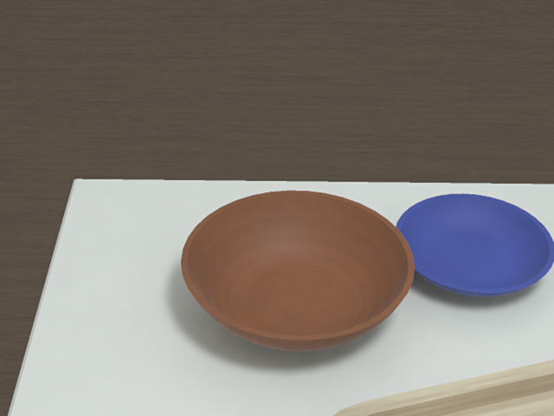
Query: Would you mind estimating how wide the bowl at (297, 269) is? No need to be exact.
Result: Roughly 11 cm.
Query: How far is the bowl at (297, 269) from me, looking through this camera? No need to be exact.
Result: Roughly 51 cm.
